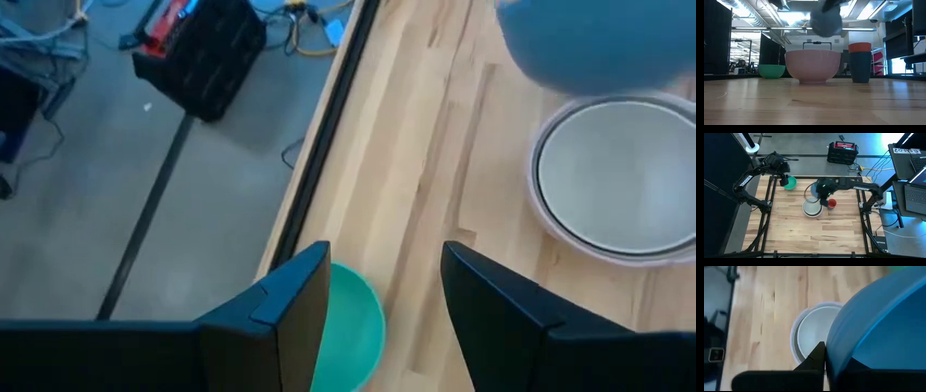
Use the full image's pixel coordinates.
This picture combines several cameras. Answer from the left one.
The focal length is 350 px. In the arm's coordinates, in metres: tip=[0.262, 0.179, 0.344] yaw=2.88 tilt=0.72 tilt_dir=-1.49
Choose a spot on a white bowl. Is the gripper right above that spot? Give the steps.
White bowl: at (615, 176)
Where the gripper would land: (443, 301)
Error right in the picture ≈ 0.197 m
Error up in the picture ≈ 0.127 m
Picture right, in the arm's axes = (cos(yaw), sin(yaw)) = (cos(2.88), sin(2.88)) = (-0.966, 0.259)
Picture up, in the arm's axes = (-sin(yaw), cos(yaw)) = (-0.259, -0.966)
Move = error right · picture right + error up · picture up = 0.197 · (-0.966, 0.259) + 0.127 · (-0.259, -0.966) = (-0.223, -0.072) m
Goal = tip + move = (0.262, 0.179) + (-0.223, -0.072) = (0.039, 0.107) m
Length of the move = √((-0.223)² + (-0.072)²) = 0.234 m
Lined up (within 0.02 m)? 0.234 ≥ 0.02, so no
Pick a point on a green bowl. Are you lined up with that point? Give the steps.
Green bowl: at (353, 328)
Where the gripper would land: (443, 301)
Error right in the picture ≈ -0.114 m
Error up in the picture ≈ -0.031 m
Picture right, in the arm's axes = (cos(yaw), sin(yaw)) = (cos(2.88), sin(2.88)) = (-0.966, 0.259)
Picture up, in the arm's axes = (-sin(yaw), cos(yaw)) = (-0.259, -0.966)
Move = error right · picture right + error up · picture up = -0.114 · (-0.966, 0.259) + (-0.031) · (-0.259, -0.966) = (0.118, 0.000) m
Goal = tip + move = (0.262, 0.179) + (0.118, 0.000) = (0.380, 0.179) m
Length of the move = √(0.118² + 0.000²) = 0.118 m
Lined up (within 0.02 m)? 0.118 ≥ 0.02, so no
